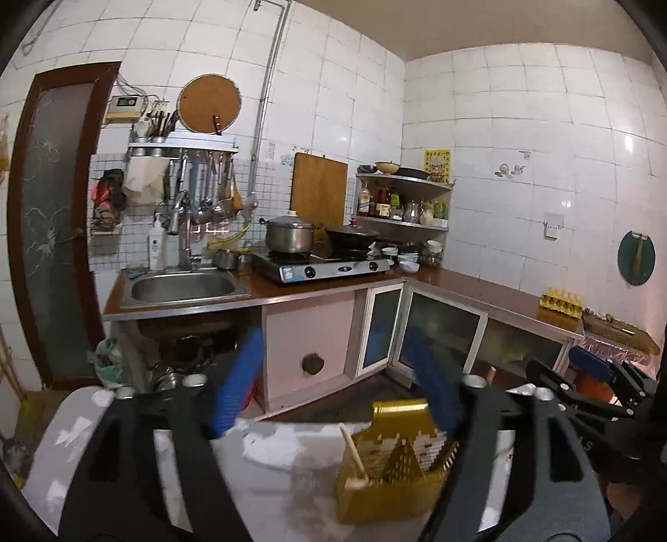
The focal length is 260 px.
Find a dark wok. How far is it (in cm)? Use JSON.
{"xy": [352, 236], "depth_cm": 139.8}
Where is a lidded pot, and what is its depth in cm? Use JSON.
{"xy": [290, 236], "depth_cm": 118.3}
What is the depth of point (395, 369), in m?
1.60
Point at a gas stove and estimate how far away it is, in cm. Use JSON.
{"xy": [321, 267], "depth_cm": 119.0}
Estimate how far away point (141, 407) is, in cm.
6.5
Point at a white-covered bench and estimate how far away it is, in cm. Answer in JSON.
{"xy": [271, 480], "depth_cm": 25.5}
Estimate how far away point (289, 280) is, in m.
1.07
